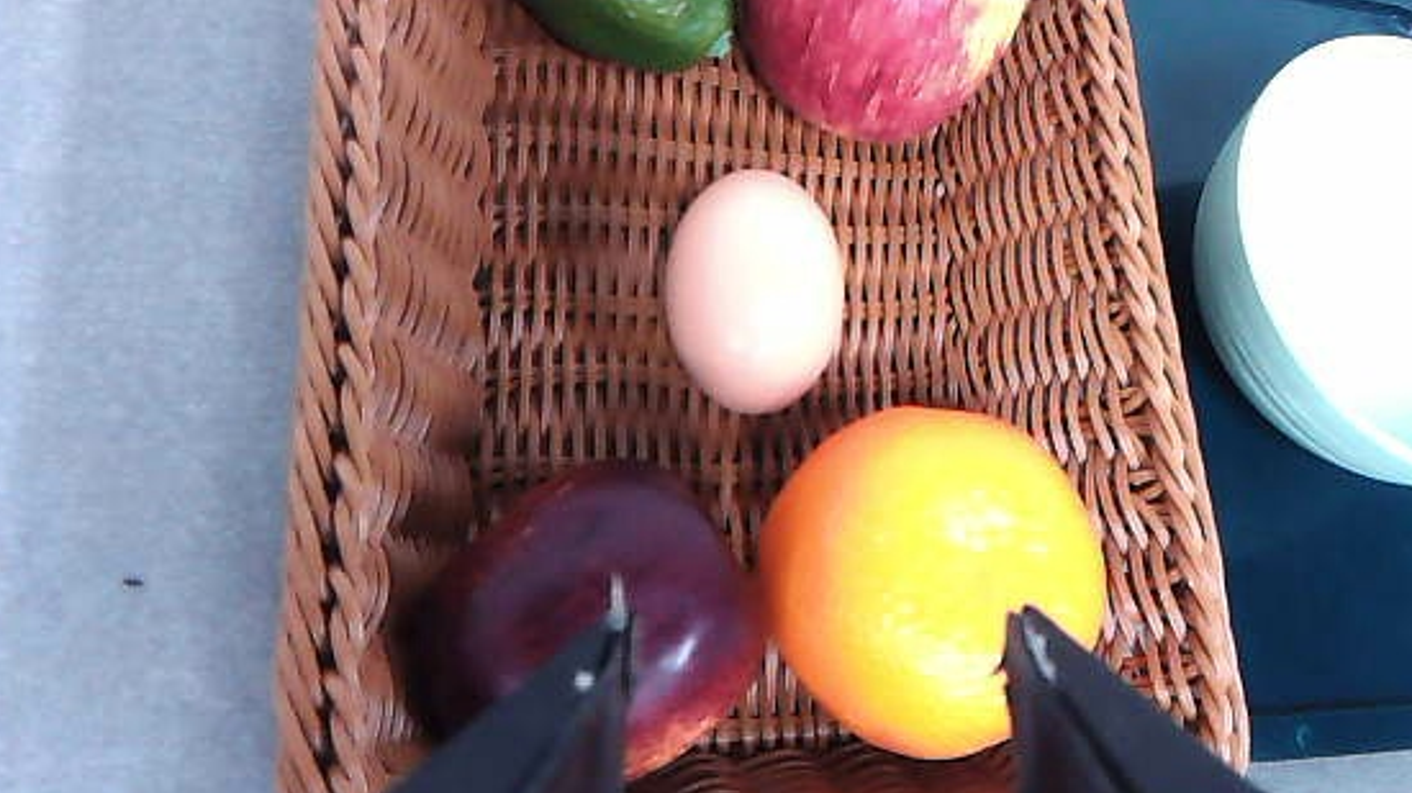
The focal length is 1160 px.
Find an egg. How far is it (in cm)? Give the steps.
Pixel: (753, 270)
Edges: (754, 170), (754, 411)
Apparent size = 411 - 170 = 241 px
Actual size ≈ 5.9 cm
Distance from the camera = focal length · actual size / apparent size = 1160 · 5.9 / 241 = 28.4 cm
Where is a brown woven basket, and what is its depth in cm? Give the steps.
Pixel: (501, 180)
Edges: (303, 299), (1155, 227)
Apparent size = √((1155 - 303)² + (299 - 227)²) = 855 px
Actual size ≈ 19.9 cm
Distance from the camera = focal length · actual size / apparent size = 1160 · 19.9 / 855 = 27.0 cm
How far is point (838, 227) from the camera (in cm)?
32.7
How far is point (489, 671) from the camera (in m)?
0.215
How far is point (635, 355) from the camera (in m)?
0.297
